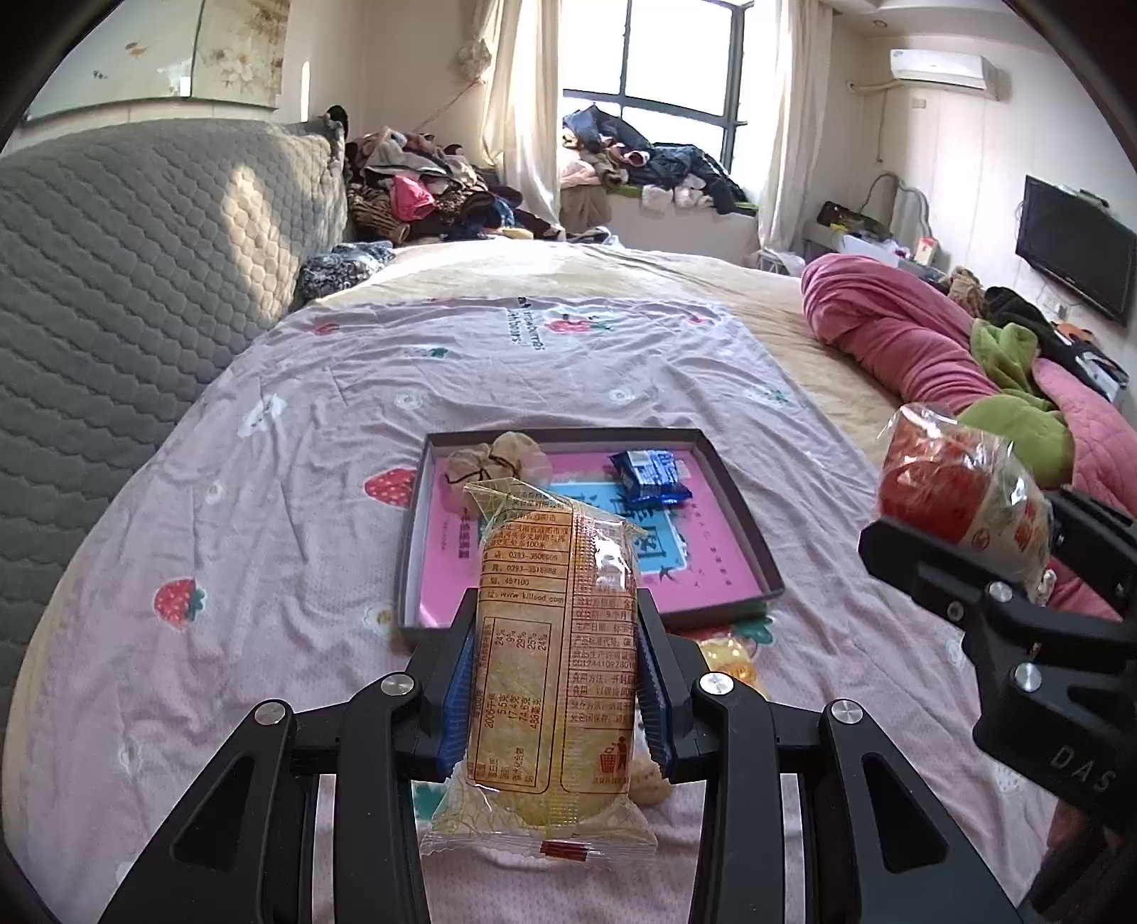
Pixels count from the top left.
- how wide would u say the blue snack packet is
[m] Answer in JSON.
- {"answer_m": 0.06}
